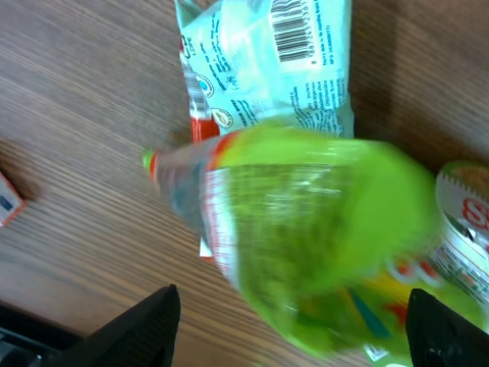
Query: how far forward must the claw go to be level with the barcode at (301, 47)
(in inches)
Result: 2.4
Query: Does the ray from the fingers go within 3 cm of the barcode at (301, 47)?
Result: no
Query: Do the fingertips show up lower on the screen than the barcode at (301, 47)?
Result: yes
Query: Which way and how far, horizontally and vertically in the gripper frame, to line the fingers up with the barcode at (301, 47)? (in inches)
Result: 0.1 right, 2.6 up
